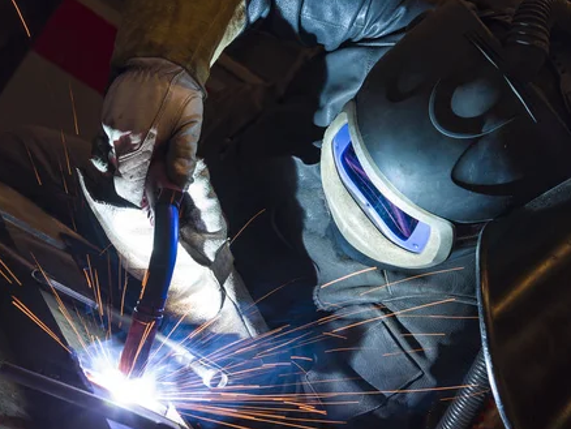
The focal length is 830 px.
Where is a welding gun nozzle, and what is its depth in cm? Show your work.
Position in the image: (138, 343)
Edge pixels: (128, 376), (149, 314)
Size in the image = √((149 − 128)² + (376 − 314)²) = 65 px
Actual size ≈ 6.0 cm
Distance from the camera = focal length × actual size ÷ size in the image = 830 × 6.0 ÷ 65 = 76.6 cm
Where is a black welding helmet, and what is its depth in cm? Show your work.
Position in the image: (438, 142)
Edge pixels: (344, 236), (509, 77)
Size in the image = √((509 − 344)² + (236 − 77)²) = 229 px
Actual size ≈ 23.8 cm
Distance from the camera = focal length × actual size ÷ size in the image = 830 × 23.8 ÷ 229 = 86.3 cm
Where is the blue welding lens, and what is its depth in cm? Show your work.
Position in the image: (376, 198)
Edge pixels: (331, 142), (419, 252)
Size in the image = √((419 − 331)² + (252 − 142)²) = 141 px
Actual size ≈ 15.8 cm
Distance from the camera = focal length × actual size ÷ size in the image = 830 × 15.8 ÷ 141 = 93.0 cm
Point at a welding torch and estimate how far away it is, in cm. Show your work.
Position in the image: (153, 284)
Edge pixels: (132, 376), (175, 191)
Size in the image = √((175 − 132)² + (376 − 191)²) = 190 px
Actual size ≈ 17.5 cm
Distance from the camera = focal length × actual size ÷ size in the image = 830 × 17.5 ÷ 190 = 76.4 cm
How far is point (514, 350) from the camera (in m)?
0.664
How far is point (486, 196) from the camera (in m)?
0.850
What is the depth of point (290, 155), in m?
1.029
